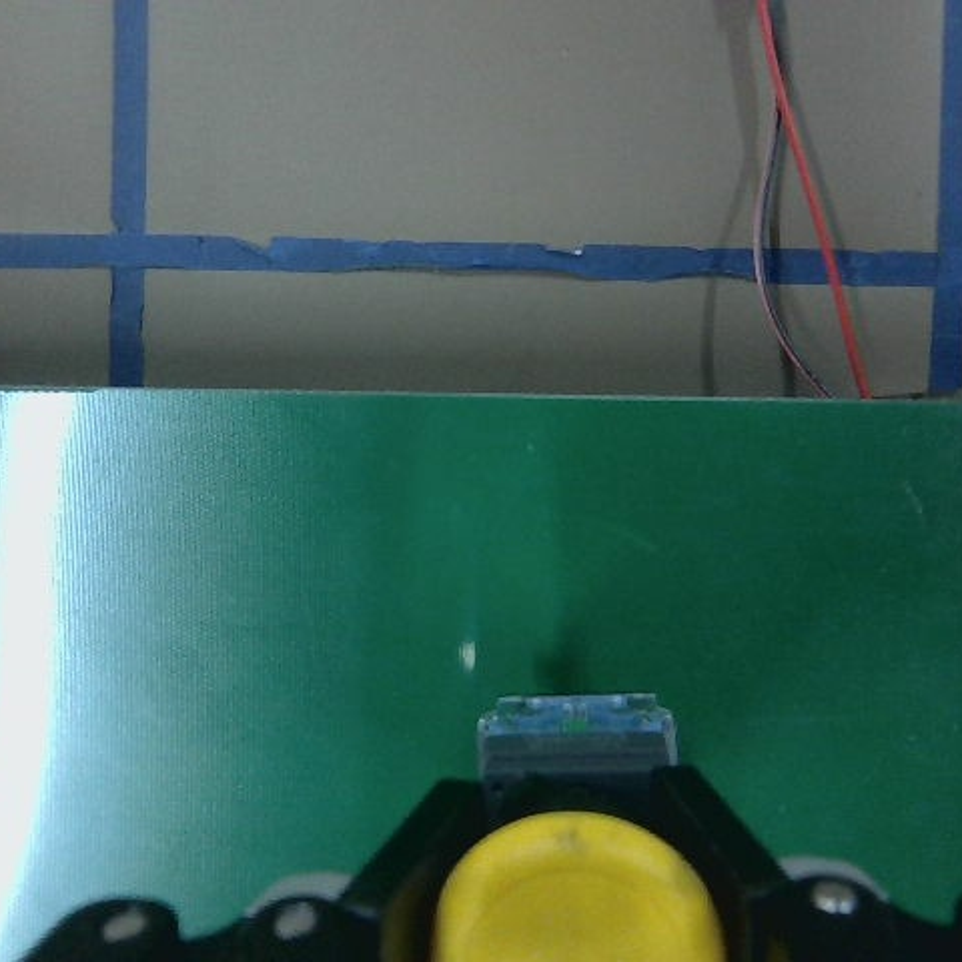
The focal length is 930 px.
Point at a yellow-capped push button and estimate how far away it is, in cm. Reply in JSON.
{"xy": [562, 886], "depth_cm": 12.8}
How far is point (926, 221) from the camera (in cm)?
26.2
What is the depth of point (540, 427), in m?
0.197
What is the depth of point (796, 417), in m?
0.196
